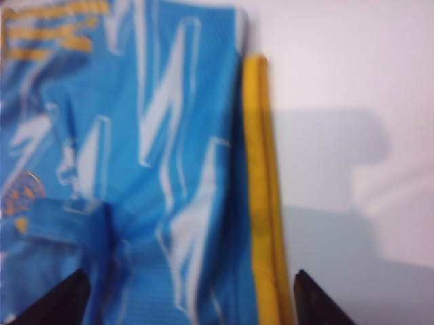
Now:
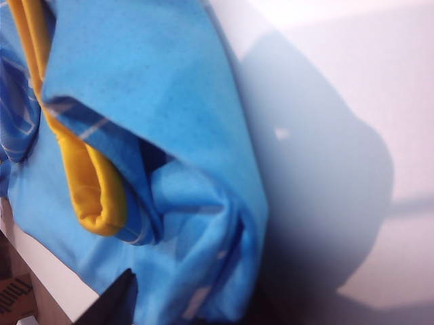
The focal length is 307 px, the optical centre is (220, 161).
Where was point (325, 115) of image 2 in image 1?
out of view
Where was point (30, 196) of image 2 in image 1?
out of view
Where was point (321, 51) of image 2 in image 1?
out of view
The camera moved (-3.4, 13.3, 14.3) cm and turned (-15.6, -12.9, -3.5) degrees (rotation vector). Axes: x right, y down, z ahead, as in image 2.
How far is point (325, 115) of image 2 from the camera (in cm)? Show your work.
Match in image 1: out of view, so can't triangulate
Depth by eye ≈ 7.6 cm
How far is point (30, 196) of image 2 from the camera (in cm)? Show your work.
Match in image 1: out of view, so can't triangulate
Depth by eye ≈ 24.0 cm
